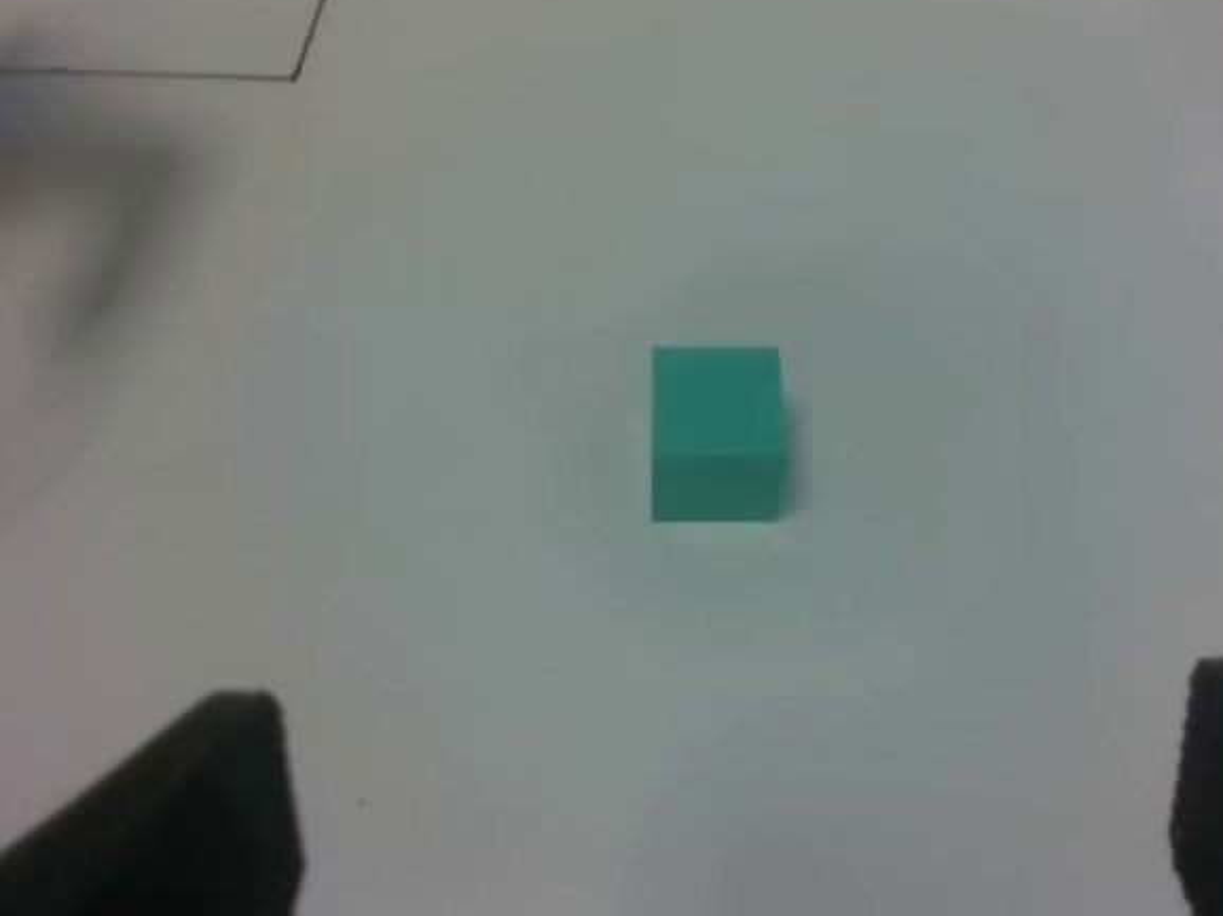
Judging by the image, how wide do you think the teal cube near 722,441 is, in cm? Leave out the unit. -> 4.0
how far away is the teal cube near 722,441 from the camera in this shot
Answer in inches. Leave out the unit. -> 15.1
